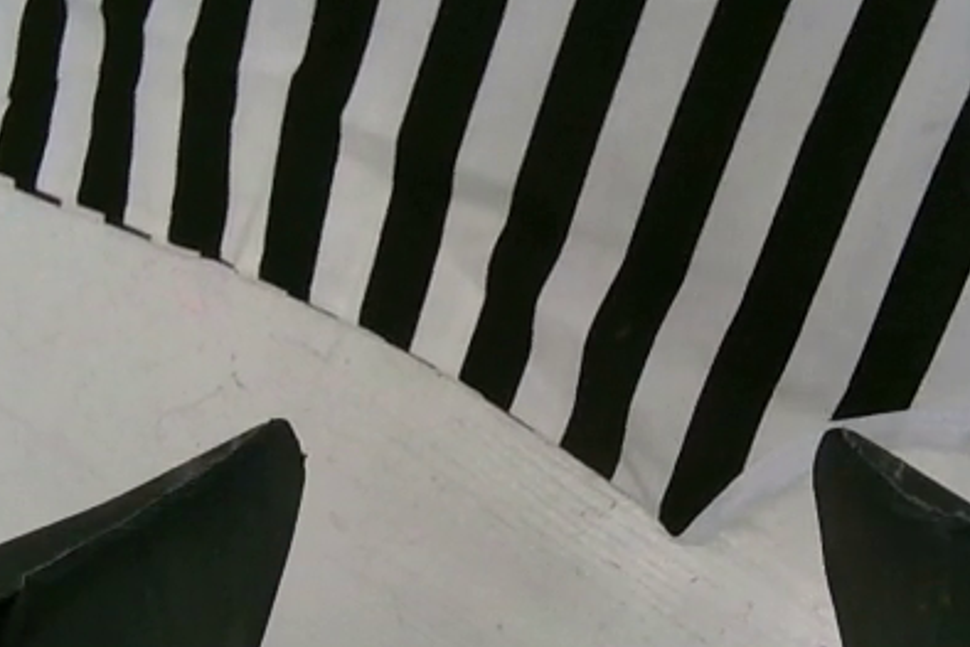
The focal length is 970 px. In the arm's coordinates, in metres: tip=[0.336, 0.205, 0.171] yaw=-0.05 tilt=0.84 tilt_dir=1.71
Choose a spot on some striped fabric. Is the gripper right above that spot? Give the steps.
Striped fabric: pixel (555, 52)
Spot straight below the gripper: (682, 363)
Offset right in the image ≈ -0.040 m
Offset up in the image ≈ 0.095 m
Image right, in the arm's axes = (cos(yaw), sin(yaw)) = (cos(-0.05), sin(-0.05)) = (0.999, -0.050)
Image up, in the arm's axes = (-sin(yaw), cos(yaw)) = (0.050, 0.999)
Move = offset right × image right + offset up × image up = -0.040 × (0.999, -0.050) + 0.095 × (0.050, 0.999) = (-0.035, 0.097) m
Goal = tip + move = (0.336, 0.205) + (-0.035, 0.097) = (0.301, 0.302) m
Distance to move = √((-0.035)² + 0.097²) = 0.103 m
Lined up (within 0.02 m)? 0.103 ≥ 0.02, so no
